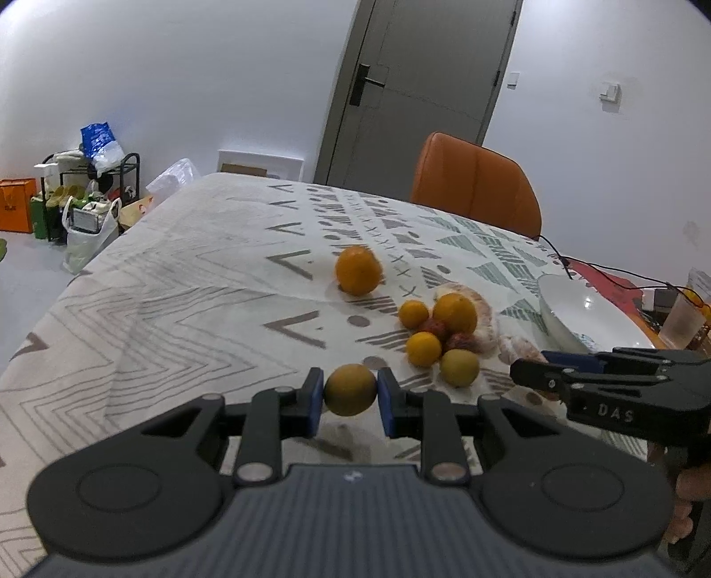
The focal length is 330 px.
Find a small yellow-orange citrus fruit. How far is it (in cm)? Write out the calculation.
Location: (350, 389)
Opposite edges: (350, 364), (350, 416)
Size in pixels = 416 - 364 = 52 px
Real size ≈ 2.2 cm
Distance = focal length × real size / size in pixels = 330 × 2.2 / 52 = 14.0 cm
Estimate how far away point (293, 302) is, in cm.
25.5
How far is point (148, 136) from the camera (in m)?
1.367
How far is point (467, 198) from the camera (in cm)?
87.8
